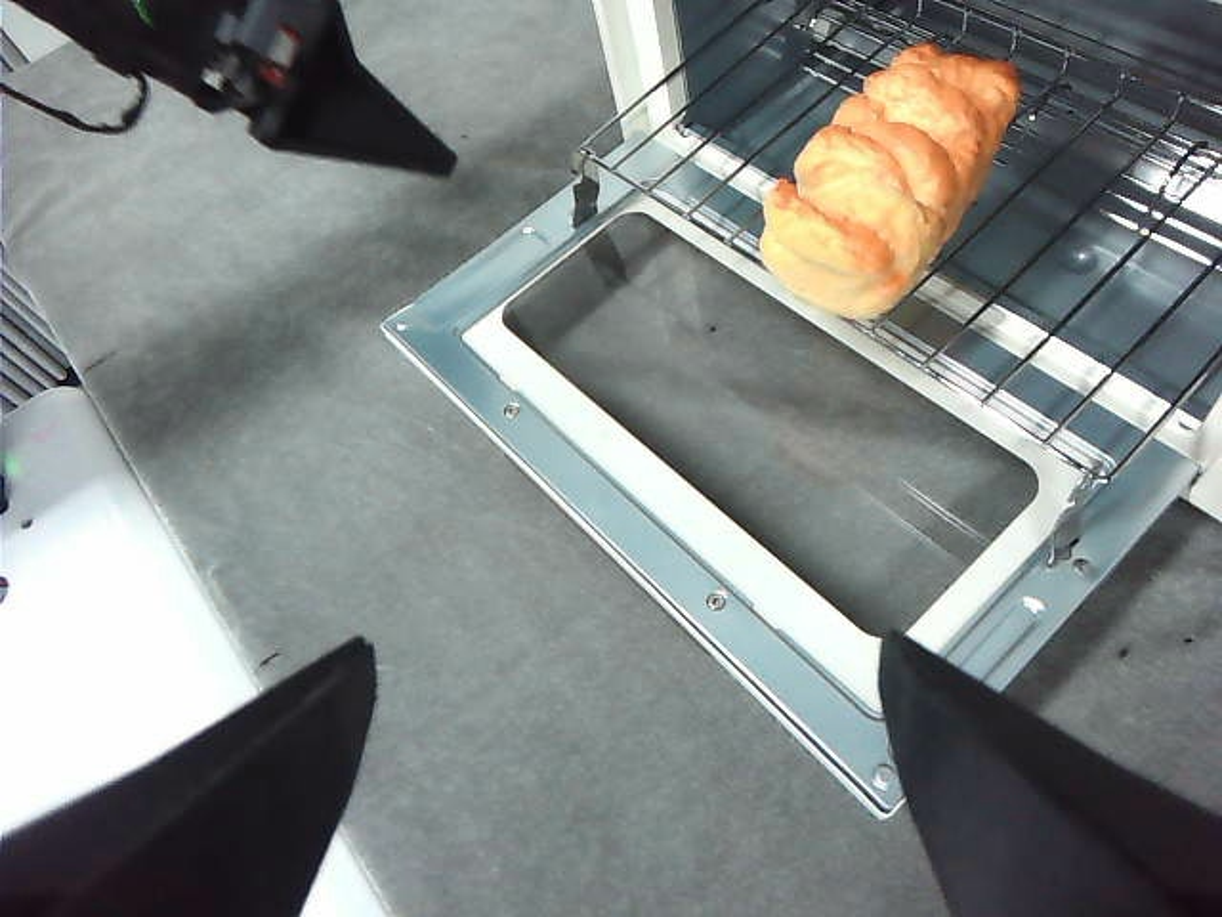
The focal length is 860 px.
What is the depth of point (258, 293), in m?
0.47
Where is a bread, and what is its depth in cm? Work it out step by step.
Location: (888, 176)
Edge pixels: (799, 293), (980, 59)
Span in the image = sqrt((980 - 799)^2 + (293 - 59)^2) = 296 px
Actual span ≈ 10.1 cm
Depth = focal length * actual span / span in the image = 860 * 10.1 / 296 = 29.3 cm
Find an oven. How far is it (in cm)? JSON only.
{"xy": [816, 482], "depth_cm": 35.9}
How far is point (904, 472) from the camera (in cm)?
35.5
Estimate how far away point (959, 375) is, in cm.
33.4
